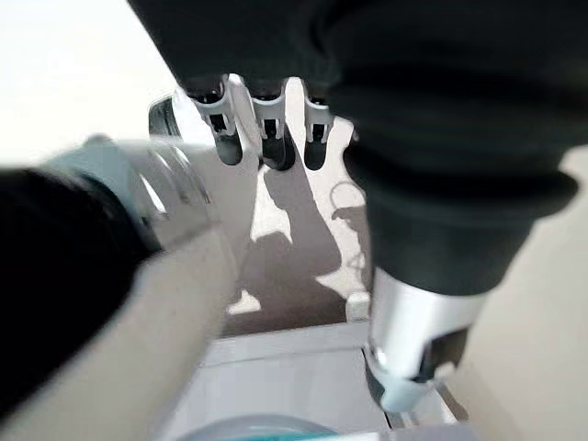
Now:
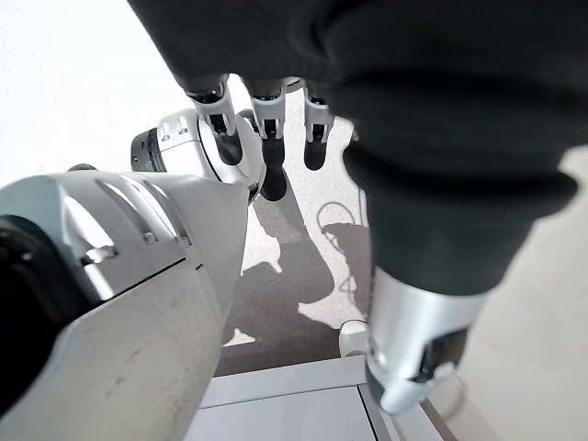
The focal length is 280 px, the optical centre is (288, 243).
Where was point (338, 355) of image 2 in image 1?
[344, 321]
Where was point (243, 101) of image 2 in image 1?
hidden
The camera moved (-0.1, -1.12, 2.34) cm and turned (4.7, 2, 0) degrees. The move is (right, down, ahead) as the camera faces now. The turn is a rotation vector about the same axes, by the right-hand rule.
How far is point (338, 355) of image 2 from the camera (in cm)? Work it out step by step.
Match in image 1: (344, 321)
Lens distortion: small
Without the rotation = (344, 321) rotated by (-4.7, -2, 0) degrees = (335, 346)
Disparity in y = 346 − 355 = -9 px, too small to triangulate
Estimated depth ≈ 75.8 cm
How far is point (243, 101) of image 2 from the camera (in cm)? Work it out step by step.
Match in image 1: hidden, so can't triangulate
Estimated depth ≈ 63.7 cm
